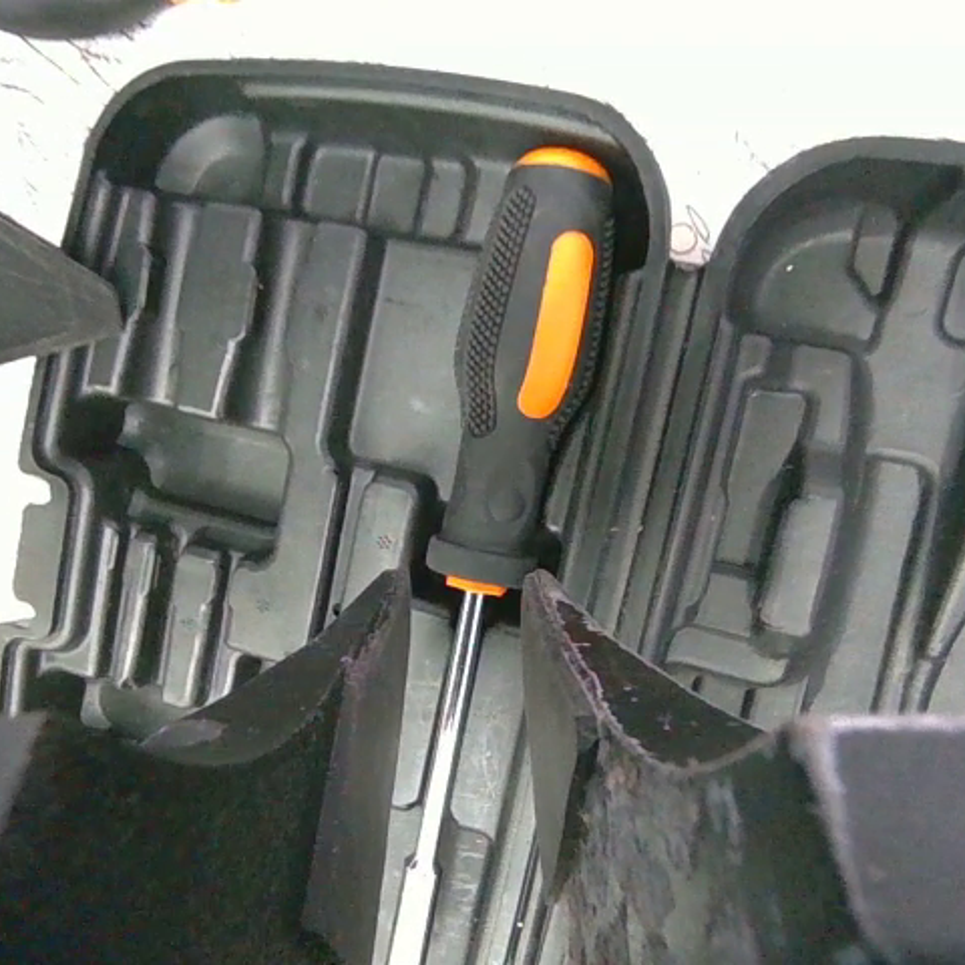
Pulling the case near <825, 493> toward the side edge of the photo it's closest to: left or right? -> right
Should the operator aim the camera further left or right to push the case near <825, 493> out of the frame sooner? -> left
